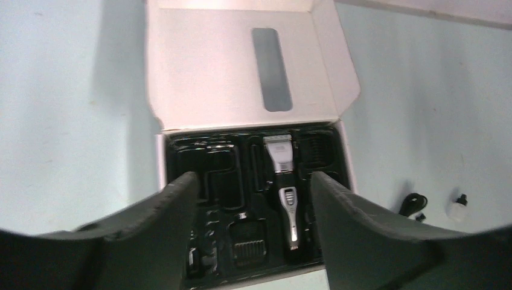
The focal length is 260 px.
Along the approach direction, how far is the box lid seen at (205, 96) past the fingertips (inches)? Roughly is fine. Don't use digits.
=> eight inches
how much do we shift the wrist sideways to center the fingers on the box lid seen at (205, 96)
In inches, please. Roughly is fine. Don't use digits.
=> left by three inches
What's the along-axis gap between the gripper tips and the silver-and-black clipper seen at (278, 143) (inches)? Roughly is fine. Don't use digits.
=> seven inches
